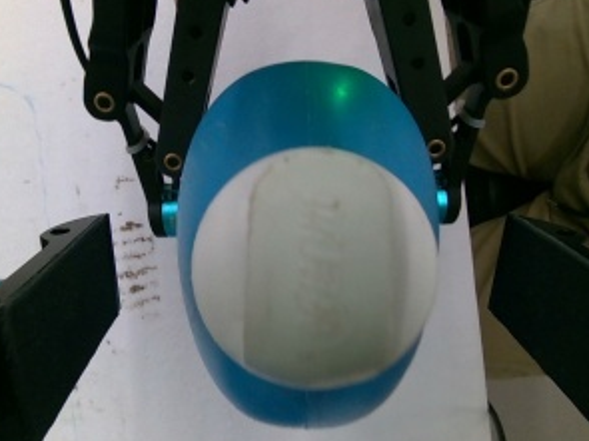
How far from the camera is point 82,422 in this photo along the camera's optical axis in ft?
0.987

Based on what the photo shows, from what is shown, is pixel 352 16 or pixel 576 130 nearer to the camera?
pixel 352 16

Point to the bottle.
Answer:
[296, 106]

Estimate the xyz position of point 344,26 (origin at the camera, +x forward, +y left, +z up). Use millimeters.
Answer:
(303, -34, 134)

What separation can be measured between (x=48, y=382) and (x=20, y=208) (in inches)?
10.95

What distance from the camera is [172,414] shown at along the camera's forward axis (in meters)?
0.302

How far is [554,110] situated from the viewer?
43.1 centimetres

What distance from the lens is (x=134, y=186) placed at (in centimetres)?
30.1

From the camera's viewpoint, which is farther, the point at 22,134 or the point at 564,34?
the point at 564,34

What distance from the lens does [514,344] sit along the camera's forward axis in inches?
16.70

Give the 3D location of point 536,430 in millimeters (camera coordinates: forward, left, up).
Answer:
(870, -470, -410)

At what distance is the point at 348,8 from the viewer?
0.993 feet

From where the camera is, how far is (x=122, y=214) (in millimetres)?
301

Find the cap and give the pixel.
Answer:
(312, 276)

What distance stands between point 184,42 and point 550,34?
41.1 centimetres

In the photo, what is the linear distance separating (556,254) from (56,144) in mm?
313

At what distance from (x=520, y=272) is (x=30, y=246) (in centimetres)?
31.4

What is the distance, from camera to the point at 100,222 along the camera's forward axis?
94mm

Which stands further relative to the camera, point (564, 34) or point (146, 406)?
point (564, 34)
